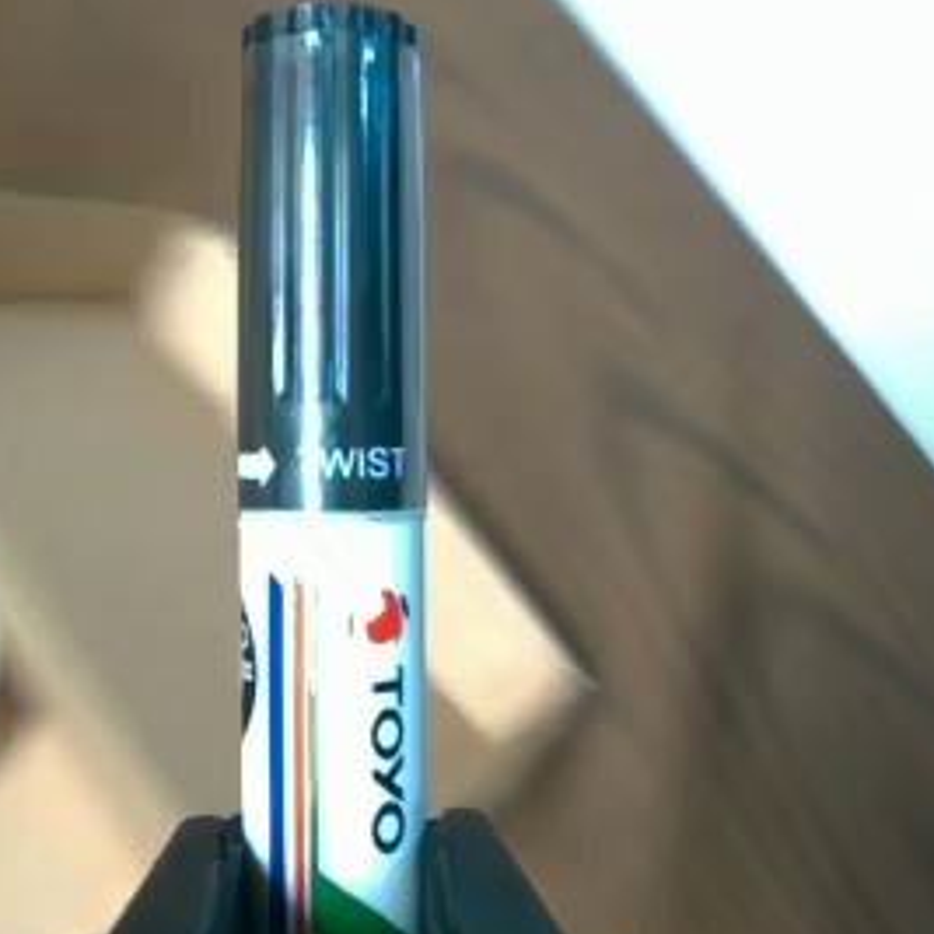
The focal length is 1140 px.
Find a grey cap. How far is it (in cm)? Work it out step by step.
Pixel: (334, 71)
Opposite edges: (332, 5), (332, 508)
Size in the image = 508 − 5 = 503 px
True size ≈ 3.8 cm
Depth = focal length × true size ÷ size in the image = 1140 × 3.8 ÷ 503 = 8.6 cm
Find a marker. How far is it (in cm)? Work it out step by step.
Pixel: (334, 473)
Opposite edges: (243, 559), (421, 559)
Size in the image = 421 − 243 = 178 px
True size ≈ 1.4 cm
Depth = focal length × true size ÷ size in the image = 1140 × 1.4 ÷ 178 = 9.0 cm
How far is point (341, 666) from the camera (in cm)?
8.4
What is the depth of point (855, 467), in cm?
44.2
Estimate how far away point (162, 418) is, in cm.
36.0
